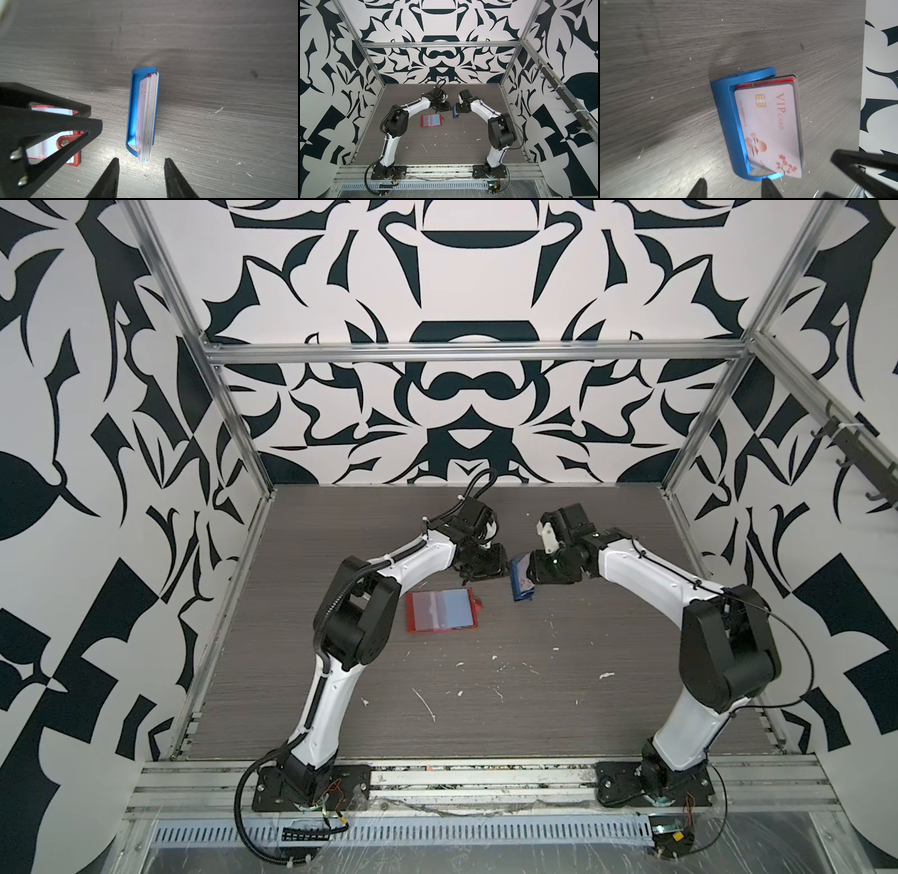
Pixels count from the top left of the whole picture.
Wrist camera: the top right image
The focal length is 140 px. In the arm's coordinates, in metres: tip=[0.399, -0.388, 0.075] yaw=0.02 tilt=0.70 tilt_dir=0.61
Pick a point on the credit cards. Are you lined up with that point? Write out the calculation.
Credit cards: at (767, 127)
Going straight down, the gripper lands at: (699, 160)
Gap right in the picture ≈ 0.050 m
Gap up in the picture ≈ 0.032 m
Picture right, in the arm's axes = (cos(yaw), sin(yaw)) = (cos(0.02), sin(0.02)) = (1.000, 0.020)
Picture up, in the arm's axes = (-sin(yaw), cos(yaw)) = (-0.020, 1.000)
Move = gap right · picture right + gap up · picture up = 0.050 · (1.000, 0.020) + 0.032 · (-0.020, 1.000) = (0.049, 0.033) m
Goal = tip + move = (0.399, -0.388) + (0.049, 0.033) = (0.448, -0.355) m
Length of the move = √(0.049² + 0.033²) = 0.059 m
Lined up (within 0.02 m)? 0.059 ≥ 0.02, so no
